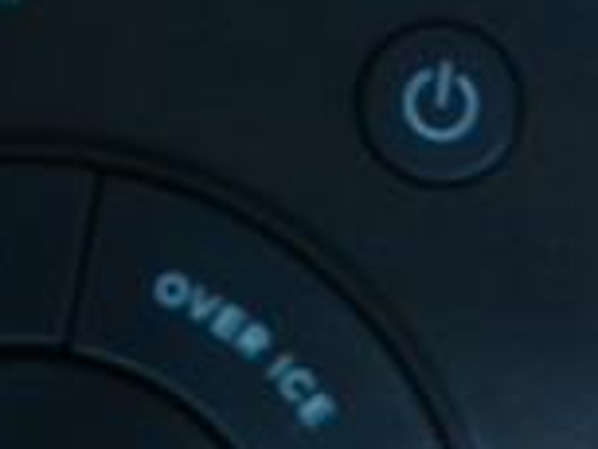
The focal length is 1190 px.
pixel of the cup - cup not visible
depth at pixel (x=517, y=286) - 9 cm
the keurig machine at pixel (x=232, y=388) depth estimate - 8 cm
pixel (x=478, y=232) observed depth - 9 cm
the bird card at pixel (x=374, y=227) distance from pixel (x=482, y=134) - no bird card in this image
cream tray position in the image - no cream tray in this image
